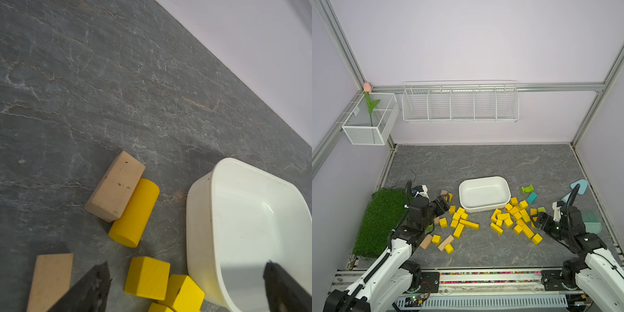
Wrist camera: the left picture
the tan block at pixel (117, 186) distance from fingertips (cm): 11.3
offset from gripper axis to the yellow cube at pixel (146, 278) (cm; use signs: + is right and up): -3.1, -7.4
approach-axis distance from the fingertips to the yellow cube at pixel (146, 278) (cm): 4.9
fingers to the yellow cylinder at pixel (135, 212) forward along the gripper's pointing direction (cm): 8.8
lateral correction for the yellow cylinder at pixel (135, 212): left
